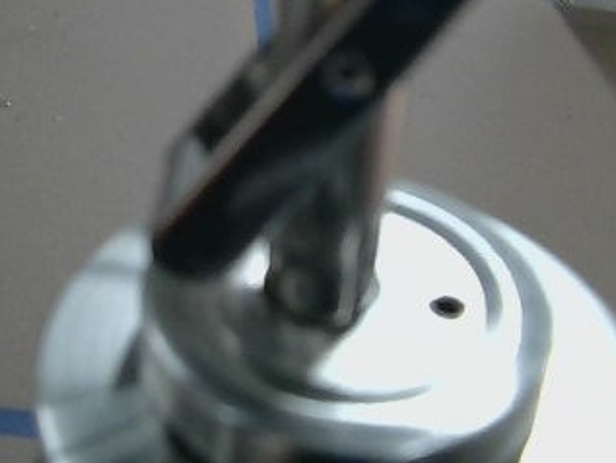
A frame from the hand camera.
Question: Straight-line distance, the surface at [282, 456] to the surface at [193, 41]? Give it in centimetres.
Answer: 37.7

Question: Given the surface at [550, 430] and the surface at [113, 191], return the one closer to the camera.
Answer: surface at [550, 430]

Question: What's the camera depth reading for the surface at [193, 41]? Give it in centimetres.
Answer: 48.9

